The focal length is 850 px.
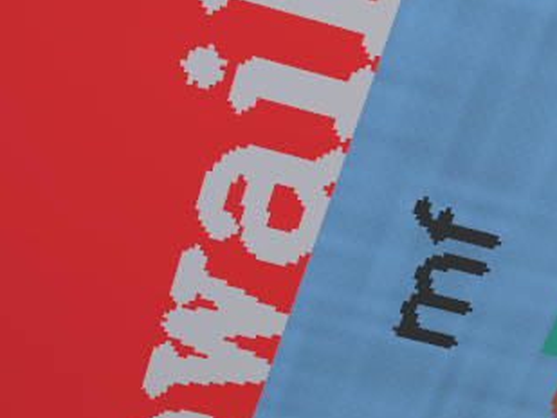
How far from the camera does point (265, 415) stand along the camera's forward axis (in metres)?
0.137

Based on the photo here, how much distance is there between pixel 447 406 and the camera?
14.0 centimetres

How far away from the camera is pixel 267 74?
11.6 cm

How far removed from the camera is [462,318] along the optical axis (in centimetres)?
13.4

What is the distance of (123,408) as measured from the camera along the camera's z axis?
0.134 m

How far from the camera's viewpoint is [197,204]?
12.2 cm
